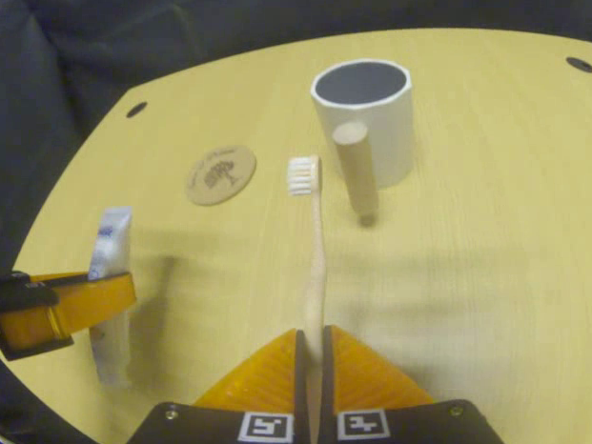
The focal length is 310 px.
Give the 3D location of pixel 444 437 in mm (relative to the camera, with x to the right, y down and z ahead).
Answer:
(37, 61, 54)

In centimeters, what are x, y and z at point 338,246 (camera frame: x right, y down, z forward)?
(3.3, 2.1, 23.9)

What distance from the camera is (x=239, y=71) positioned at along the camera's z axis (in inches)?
19.94

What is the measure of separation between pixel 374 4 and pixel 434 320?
65.0 cm

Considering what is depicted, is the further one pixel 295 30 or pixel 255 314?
pixel 295 30

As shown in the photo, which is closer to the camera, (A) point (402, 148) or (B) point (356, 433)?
(B) point (356, 433)

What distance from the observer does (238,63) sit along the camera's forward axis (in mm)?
535

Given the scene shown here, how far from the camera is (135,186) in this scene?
0.380m

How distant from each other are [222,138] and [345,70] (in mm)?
200

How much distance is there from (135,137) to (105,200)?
0.510ft

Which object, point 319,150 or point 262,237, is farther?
point 319,150

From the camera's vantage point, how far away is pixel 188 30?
620 mm

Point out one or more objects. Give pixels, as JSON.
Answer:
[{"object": "white cup", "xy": [367, 117]}, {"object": "pale wooden toothbrush", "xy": [316, 292]}]

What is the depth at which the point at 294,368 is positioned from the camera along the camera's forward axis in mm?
107

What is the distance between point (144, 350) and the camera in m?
0.231

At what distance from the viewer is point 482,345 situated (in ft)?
0.525

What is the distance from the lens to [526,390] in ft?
0.423

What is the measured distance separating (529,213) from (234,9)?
2.375ft
